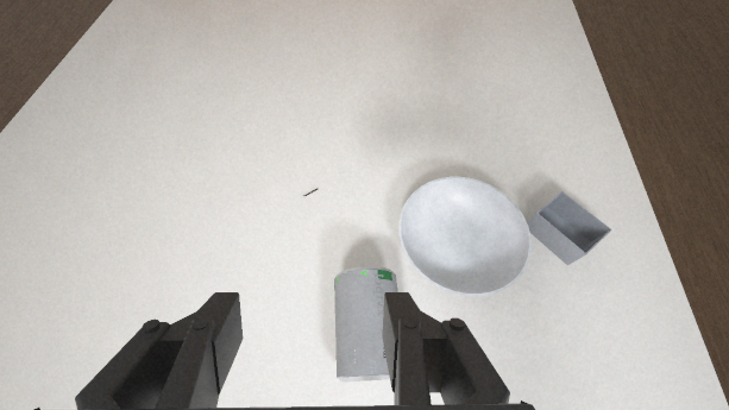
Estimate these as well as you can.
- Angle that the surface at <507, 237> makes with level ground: 42 degrees
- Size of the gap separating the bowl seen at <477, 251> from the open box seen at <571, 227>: 16 millimeters
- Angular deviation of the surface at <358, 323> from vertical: 74 degrees
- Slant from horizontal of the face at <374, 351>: 6 degrees
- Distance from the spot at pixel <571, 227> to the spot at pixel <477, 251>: 136 millimeters
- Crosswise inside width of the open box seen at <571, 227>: 48 millimeters
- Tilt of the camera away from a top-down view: 27 degrees
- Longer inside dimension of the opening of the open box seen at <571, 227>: 66 millimeters
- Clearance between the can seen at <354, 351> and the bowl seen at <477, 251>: 23 millimeters
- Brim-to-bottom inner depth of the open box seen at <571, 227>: 41 millimeters
